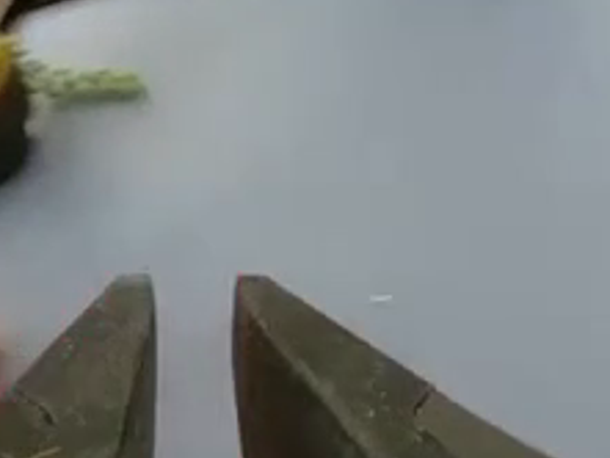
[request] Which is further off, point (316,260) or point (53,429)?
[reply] point (316,260)
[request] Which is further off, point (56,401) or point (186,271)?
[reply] point (186,271)
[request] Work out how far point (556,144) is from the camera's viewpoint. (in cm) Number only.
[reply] 41.6
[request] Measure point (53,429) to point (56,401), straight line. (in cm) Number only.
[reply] 0.5
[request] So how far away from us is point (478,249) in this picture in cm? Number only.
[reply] 38.9
